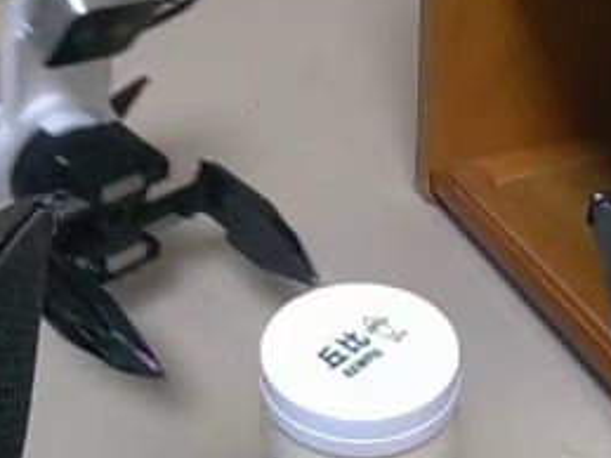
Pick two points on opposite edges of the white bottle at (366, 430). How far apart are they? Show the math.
Real size ≈ 4.7 cm
Endpoints: (267, 430), (454, 430)
Size in pixels = 454 − 267 = 187 px
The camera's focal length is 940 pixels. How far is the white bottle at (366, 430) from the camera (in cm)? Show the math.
Distance from the camera = focal length × real size / size in pixels = 940 × 4.7 / 187 = 23.6 cm
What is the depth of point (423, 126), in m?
0.421
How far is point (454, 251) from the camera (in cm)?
41.6
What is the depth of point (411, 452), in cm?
22.7
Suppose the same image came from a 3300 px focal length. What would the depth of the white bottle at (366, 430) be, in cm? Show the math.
Distance from the camera = focal length × real size / size in pixels = 3300 × 4.7 / 187 = 82.9 cm
